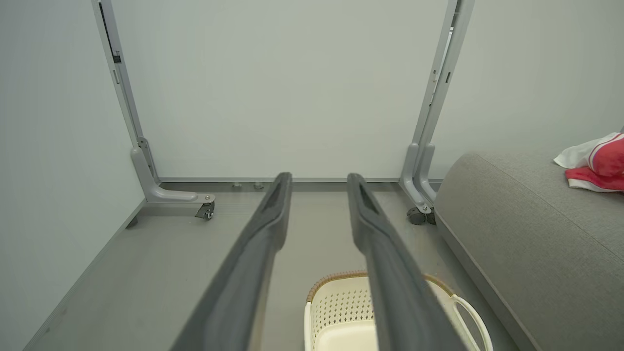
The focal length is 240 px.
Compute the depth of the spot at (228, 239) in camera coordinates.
0.743 m
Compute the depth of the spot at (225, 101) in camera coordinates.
0.757 m
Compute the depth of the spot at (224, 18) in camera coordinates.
0.647 m
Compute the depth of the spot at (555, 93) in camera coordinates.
0.856 m
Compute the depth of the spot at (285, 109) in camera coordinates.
0.793 m
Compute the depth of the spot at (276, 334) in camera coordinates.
0.517 m
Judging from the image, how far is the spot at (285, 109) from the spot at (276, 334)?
0.625 m
